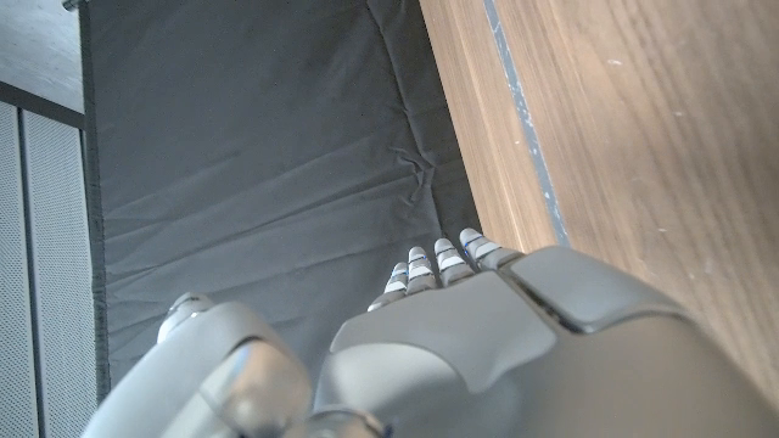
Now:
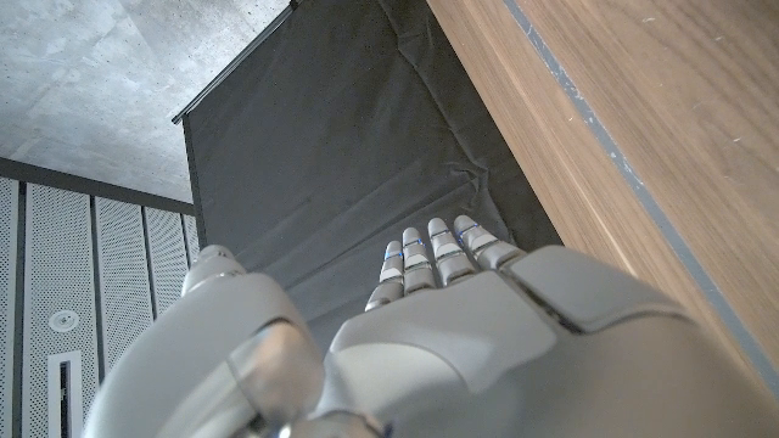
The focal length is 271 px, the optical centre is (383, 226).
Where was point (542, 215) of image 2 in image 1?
[476, 225]
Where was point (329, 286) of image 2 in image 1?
[246, 257]
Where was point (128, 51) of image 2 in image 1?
out of view
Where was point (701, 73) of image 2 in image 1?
[649, 146]
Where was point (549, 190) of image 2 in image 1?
[486, 203]
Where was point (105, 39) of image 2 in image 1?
out of view
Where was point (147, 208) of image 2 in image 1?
[28, 113]
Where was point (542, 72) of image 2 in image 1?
[500, 81]
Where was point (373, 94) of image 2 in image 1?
[329, 47]
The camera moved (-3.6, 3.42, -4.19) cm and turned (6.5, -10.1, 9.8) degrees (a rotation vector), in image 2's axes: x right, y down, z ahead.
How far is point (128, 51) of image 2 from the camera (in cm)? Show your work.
Match in image 1: out of view, so can't triangulate
Depth by eye ≈ 88.5 cm
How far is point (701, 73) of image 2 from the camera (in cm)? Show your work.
Match in image 1: (649, 146)
Lens distortion: small, but non-square pixels can throw off triangulation
Depth by eye ≈ 15.4 cm
